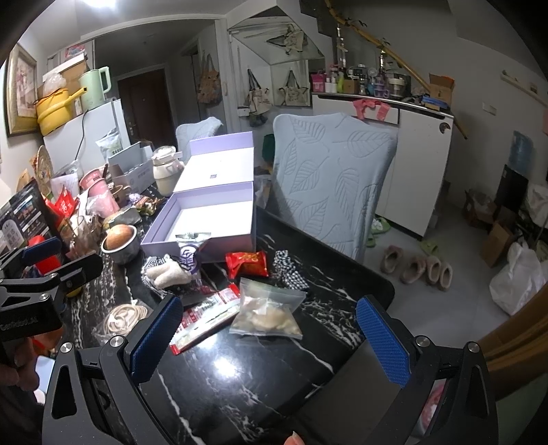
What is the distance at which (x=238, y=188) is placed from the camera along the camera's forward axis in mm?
530

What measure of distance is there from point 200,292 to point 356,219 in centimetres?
46.5

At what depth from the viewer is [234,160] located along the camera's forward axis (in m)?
0.610

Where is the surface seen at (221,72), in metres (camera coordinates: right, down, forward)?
(-0.485, -1.598, 1.606)

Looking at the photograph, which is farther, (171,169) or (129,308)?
(171,169)

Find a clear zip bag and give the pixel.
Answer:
(267, 308)

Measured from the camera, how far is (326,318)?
0.275m

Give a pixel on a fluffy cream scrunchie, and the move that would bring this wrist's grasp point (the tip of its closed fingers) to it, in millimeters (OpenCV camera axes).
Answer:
(168, 272), offset (-146, 19, 143)

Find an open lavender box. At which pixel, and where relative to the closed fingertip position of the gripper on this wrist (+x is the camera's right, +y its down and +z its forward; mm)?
(161, 226), offset (-251, -53, 311)

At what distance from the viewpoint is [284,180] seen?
0.733 meters

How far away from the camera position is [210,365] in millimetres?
229

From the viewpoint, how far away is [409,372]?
4.9cm

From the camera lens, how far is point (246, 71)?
1.725 metres

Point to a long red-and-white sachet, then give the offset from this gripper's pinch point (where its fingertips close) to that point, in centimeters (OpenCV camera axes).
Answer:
[206,317], offset (-9.4, 8.5, 15.2)

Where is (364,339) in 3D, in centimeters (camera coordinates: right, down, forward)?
(13.1, 14.6, 24.5)

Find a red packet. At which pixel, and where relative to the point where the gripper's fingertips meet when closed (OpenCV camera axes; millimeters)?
(247,262), offset (-38, 10, 208)

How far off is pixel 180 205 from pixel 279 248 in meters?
0.320

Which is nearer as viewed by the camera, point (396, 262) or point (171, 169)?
point (171, 169)

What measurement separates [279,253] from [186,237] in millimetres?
164

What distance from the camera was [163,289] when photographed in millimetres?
277

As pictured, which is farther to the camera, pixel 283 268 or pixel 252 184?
pixel 252 184
